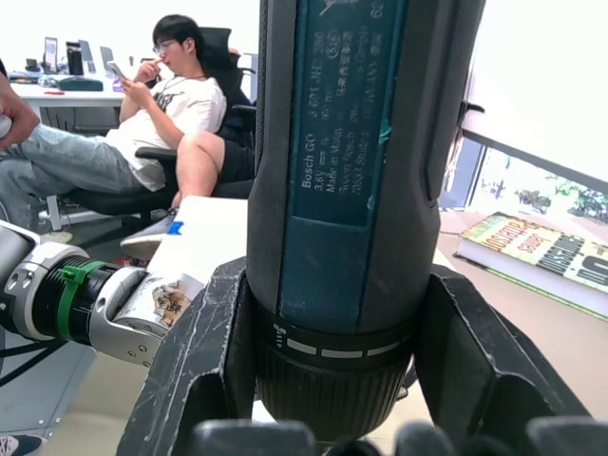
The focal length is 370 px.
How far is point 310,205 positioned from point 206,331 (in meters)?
0.03

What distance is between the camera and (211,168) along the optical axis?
1.30m

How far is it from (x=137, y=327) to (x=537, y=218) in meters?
0.74

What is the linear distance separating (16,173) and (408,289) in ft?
5.36

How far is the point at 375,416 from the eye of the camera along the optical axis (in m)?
0.08

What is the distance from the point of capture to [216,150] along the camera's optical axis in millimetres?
1328

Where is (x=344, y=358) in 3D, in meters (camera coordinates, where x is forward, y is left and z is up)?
(0.071, -0.007, -0.025)

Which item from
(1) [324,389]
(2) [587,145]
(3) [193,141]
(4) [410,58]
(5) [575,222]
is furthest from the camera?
(3) [193,141]

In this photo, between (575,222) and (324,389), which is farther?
(575,222)

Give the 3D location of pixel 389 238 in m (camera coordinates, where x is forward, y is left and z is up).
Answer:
(0.063, -0.014, -0.002)

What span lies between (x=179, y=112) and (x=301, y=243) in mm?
1524

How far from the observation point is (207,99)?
1432mm

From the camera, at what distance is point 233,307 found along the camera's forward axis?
67 mm

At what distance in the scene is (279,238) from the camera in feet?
0.21

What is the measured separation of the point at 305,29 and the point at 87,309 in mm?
238

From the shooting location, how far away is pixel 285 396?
80 millimetres

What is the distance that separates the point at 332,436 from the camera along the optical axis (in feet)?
0.27

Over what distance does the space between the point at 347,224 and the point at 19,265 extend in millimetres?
270

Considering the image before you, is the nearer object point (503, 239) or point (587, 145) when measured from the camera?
point (503, 239)

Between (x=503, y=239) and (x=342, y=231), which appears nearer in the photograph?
(x=342, y=231)

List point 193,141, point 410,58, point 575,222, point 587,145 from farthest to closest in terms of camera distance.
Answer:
1. point 193,141
2. point 587,145
3. point 575,222
4. point 410,58

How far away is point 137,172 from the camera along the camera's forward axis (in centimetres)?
138.7

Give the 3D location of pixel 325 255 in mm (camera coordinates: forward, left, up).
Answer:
(64, -3, -5)
